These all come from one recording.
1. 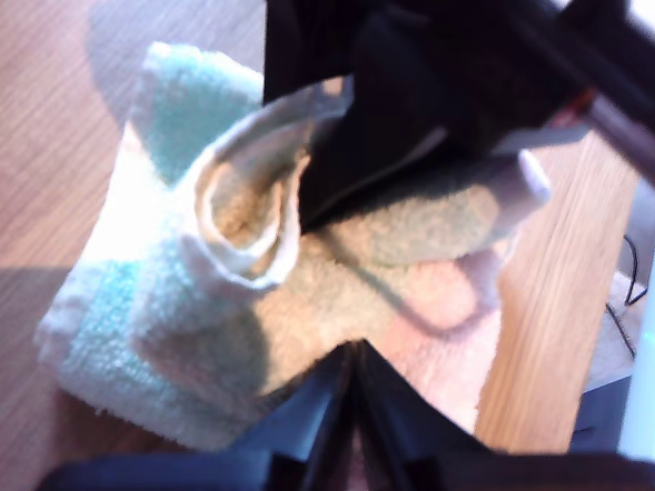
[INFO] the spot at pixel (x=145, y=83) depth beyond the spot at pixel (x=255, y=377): 32 mm.
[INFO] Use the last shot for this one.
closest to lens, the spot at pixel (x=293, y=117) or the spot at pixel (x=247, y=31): The spot at pixel (x=293, y=117).
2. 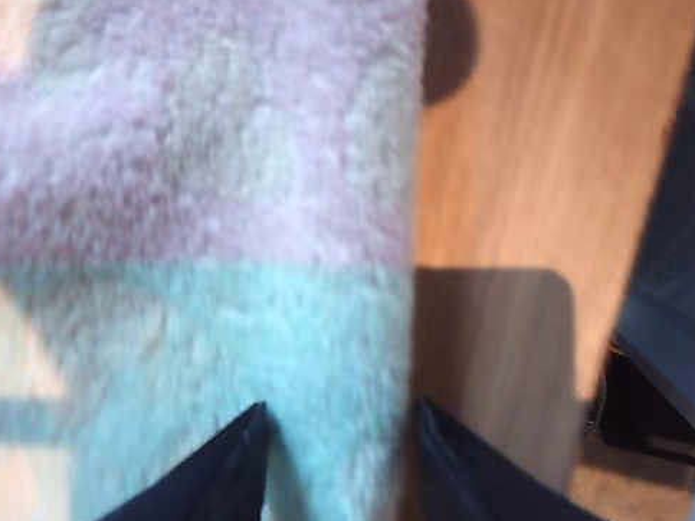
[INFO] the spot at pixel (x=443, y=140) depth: 138 mm.
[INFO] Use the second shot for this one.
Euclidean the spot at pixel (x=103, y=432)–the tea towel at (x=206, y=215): 54 mm.
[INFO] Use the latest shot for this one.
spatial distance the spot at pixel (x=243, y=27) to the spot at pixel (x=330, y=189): 37 mm.
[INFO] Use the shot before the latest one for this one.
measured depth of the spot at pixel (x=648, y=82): 75 mm.
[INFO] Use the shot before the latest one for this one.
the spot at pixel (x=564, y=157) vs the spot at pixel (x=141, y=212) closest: The spot at pixel (x=141, y=212).
